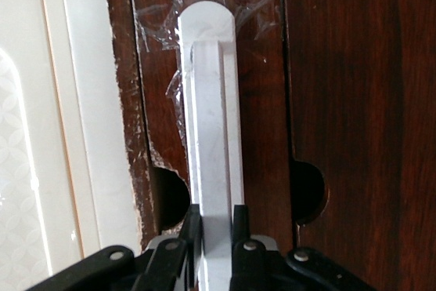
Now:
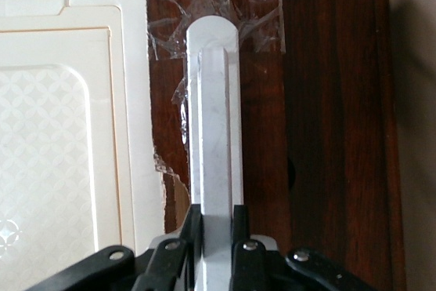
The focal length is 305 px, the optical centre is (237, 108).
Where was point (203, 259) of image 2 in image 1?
moved
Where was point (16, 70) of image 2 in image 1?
out of view
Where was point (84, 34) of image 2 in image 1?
out of view
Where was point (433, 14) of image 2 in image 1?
out of view
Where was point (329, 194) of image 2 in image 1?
[377, 218]
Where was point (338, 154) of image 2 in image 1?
[392, 163]
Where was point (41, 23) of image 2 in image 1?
out of view
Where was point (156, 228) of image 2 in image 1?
hidden
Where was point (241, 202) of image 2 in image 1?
on the gripper
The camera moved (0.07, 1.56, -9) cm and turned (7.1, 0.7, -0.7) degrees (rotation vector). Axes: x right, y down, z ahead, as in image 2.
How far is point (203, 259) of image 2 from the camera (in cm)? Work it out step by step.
In image 1: it moved, so can't triangulate
Estimated depth ≈ 13.7 cm
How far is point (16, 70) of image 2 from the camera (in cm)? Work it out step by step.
In image 1: out of view, so can't triangulate
Estimated depth ≈ 26.5 cm
